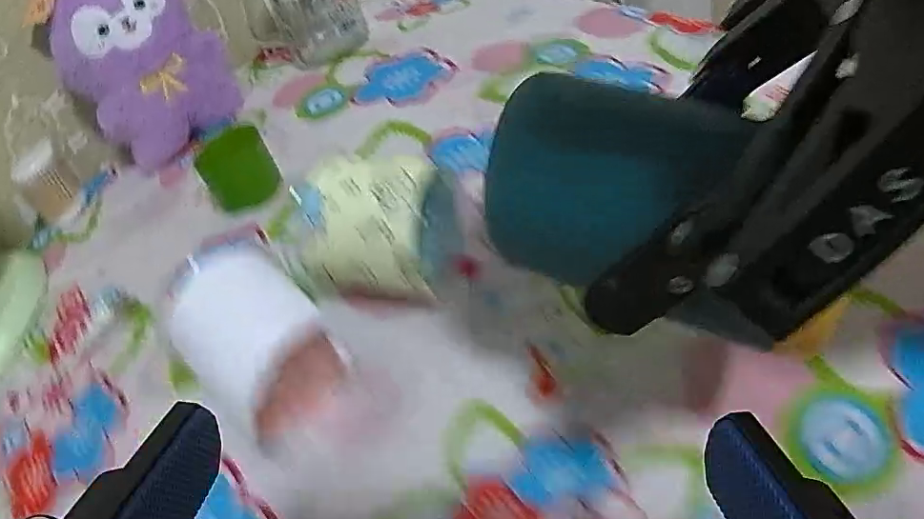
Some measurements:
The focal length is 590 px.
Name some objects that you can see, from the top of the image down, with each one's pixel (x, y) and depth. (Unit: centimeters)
green cup: [236, 167], 37.5 cm
small white bottle: [261, 353], 22.4 cm

